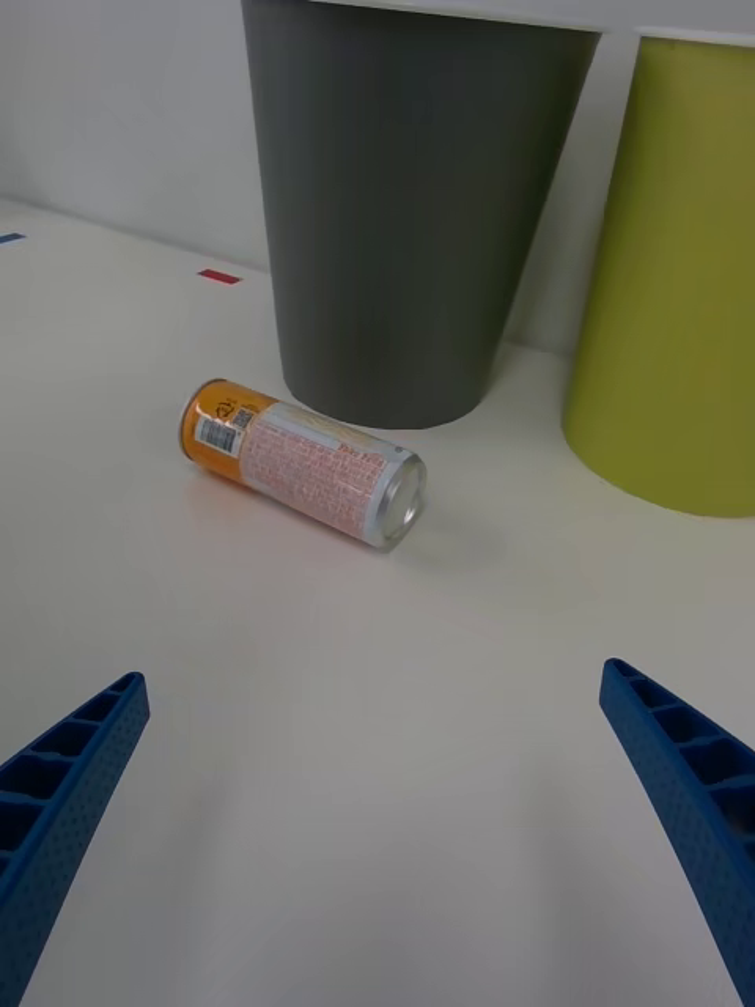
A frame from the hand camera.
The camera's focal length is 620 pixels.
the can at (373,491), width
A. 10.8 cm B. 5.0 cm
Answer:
B.
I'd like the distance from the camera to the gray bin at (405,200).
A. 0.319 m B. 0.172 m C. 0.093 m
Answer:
A.
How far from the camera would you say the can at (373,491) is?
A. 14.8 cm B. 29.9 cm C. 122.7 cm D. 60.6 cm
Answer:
B.
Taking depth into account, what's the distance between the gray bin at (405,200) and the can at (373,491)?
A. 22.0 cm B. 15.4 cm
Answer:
B.
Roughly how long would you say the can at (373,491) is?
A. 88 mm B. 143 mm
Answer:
B.
